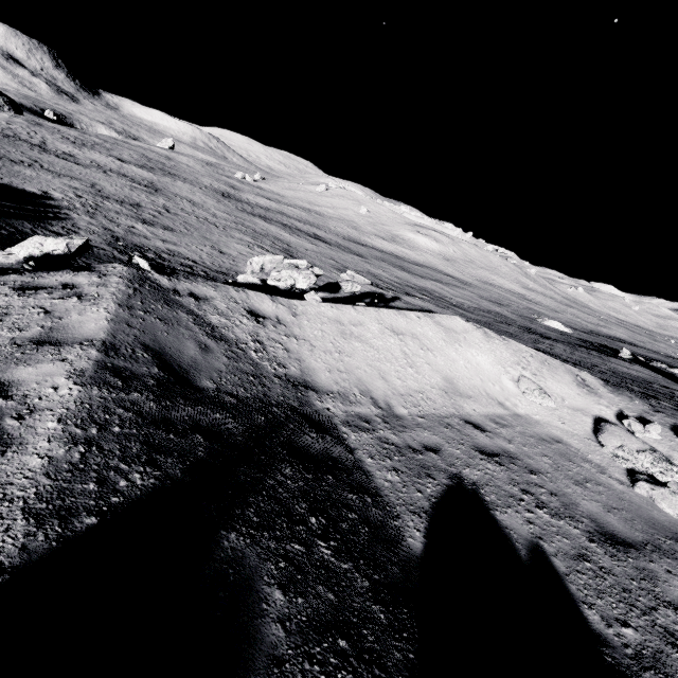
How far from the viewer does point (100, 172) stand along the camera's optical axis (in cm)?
4703

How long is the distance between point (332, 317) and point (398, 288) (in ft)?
123

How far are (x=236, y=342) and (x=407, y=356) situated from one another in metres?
4.63

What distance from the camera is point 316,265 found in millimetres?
40906

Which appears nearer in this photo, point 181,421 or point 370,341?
point 181,421

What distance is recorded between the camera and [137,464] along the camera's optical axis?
11.0ft

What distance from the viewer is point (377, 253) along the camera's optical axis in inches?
2798

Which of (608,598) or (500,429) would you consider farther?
(500,429)

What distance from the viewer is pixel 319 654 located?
2602 millimetres

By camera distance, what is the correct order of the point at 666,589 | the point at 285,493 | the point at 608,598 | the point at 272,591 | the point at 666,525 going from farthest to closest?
the point at 666,525 → the point at 666,589 → the point at 608,598 → the point at 285,493 → the point at 272,591

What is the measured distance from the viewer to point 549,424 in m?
9.09

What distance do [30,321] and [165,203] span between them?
44.9 m

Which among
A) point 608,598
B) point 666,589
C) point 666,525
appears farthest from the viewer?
point 666,525

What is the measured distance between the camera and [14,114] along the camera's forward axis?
2744 inches

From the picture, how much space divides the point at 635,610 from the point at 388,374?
539cm

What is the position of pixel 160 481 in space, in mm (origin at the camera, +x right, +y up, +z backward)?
(-1743, -1391, -3311)

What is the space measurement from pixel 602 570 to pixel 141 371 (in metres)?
7.07

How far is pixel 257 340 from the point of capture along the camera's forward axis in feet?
23.9

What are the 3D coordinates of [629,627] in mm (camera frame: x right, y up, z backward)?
(3471, -3446, -4047)

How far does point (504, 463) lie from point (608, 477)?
108 inches

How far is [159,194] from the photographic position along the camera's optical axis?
47.3 metres

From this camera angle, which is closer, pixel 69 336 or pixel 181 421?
pixel 181 421

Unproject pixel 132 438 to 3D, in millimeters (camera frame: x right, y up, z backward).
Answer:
(-2206, -1060, -3629)
